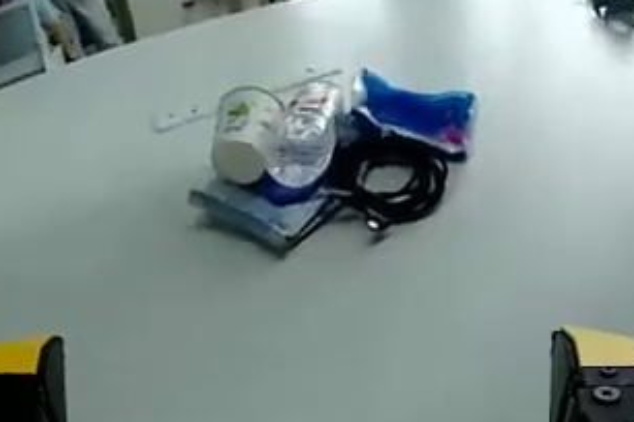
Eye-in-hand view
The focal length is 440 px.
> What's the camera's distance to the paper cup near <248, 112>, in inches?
16.3 in
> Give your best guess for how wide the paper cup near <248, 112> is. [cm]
5.7 cm
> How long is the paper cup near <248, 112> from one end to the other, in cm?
9.9 cm
